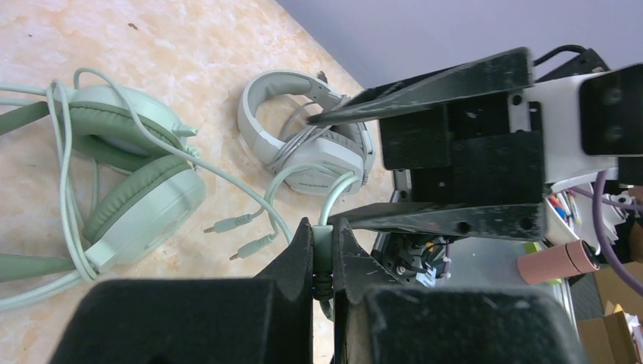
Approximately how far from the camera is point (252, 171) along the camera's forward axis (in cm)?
43.2

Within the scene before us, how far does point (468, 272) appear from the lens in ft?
2.03

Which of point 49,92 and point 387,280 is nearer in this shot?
point 387,280

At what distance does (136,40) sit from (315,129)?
25.7 centimetres

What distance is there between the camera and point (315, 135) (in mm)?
399

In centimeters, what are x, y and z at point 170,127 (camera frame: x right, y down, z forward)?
(-13.8, -4.8, 28.7)

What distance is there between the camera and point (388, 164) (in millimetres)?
239

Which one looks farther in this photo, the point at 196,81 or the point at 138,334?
the point at 196,81

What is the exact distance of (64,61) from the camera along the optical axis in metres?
0.35

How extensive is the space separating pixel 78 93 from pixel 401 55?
0.59 m

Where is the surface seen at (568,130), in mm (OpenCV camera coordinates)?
(137, -30, 185)

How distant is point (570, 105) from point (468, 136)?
5.7cm

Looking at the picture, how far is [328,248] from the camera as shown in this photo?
4.94 inches

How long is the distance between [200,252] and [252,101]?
0.21 m

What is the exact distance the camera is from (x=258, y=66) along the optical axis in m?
0.53

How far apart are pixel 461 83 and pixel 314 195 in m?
0.32

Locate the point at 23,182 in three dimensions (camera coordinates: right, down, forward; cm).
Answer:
(-26.5, 0.0, 28.2)

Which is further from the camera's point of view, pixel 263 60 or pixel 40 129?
pixel 263 60

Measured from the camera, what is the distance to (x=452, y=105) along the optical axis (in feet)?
0.70

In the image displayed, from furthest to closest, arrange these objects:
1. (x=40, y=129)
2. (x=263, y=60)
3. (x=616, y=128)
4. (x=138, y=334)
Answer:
(x=263, y=60) > (x=40, y=129) > (x=616, y=128) > (x=138, y=334)

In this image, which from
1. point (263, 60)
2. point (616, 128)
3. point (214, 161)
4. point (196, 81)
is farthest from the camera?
point (263, 60)

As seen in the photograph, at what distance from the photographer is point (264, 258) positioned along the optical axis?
38.6 centimetres

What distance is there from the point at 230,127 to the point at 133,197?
0.713ft
